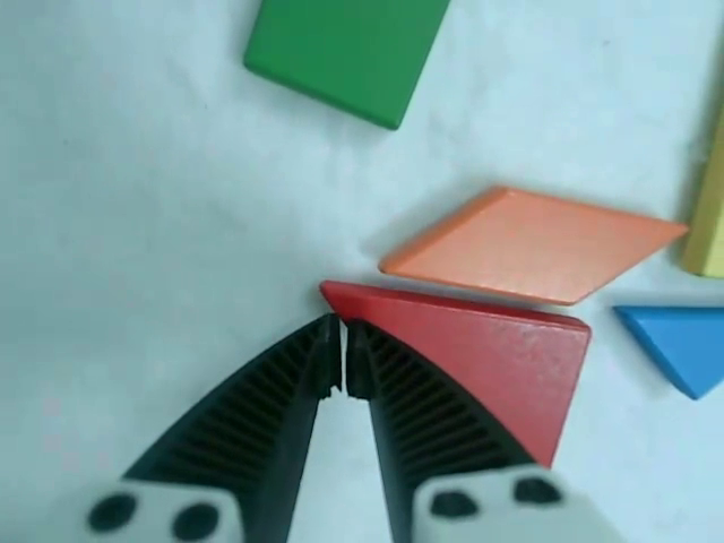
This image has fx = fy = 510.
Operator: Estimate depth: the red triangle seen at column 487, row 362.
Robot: 0.143 m
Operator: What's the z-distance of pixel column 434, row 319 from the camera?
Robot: 0.139 m
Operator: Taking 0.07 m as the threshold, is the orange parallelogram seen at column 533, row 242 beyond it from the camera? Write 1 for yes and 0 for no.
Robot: 1
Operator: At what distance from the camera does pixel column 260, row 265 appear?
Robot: 0.132 m
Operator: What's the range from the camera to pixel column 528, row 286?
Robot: 0.140 m
